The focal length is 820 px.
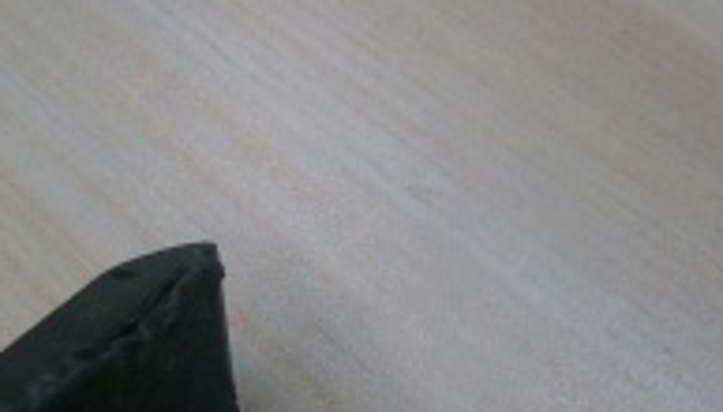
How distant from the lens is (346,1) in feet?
0.451

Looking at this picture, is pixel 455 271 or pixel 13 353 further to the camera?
pixel 455 271

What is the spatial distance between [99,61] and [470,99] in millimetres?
59

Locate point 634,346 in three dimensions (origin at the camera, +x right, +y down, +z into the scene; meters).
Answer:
(0.036, 0.018, 0.102)

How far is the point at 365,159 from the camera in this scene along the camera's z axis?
122 mm

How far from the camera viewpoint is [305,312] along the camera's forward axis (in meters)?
0.111

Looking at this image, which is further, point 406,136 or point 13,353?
point 406,136

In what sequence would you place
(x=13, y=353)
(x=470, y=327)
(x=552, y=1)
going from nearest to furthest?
(x=13, y=353)
(x=470, y=327)
(x=552, y=1)

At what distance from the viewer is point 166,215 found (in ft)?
0.401

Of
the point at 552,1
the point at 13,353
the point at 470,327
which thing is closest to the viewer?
the point at 13,353

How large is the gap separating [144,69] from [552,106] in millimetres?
64

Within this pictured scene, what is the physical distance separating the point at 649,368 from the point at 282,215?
0.055 meters

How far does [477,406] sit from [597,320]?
0.77 inches

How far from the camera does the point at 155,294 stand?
3.03 inches

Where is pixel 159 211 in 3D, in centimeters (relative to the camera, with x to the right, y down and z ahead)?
(-2.8, 0.1, 12.3)

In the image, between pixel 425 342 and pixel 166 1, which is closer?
pixel 425 342

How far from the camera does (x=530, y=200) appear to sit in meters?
0.114

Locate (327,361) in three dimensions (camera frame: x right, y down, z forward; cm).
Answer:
(-0.4, 2.0, 10.7)

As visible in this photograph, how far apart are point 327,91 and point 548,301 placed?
1.89 inches

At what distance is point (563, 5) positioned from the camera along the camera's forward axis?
13.1 cm

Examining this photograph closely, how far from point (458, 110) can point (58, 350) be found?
72 millimetres

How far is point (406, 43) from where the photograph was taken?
0.431 feet

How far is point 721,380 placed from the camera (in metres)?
0.098
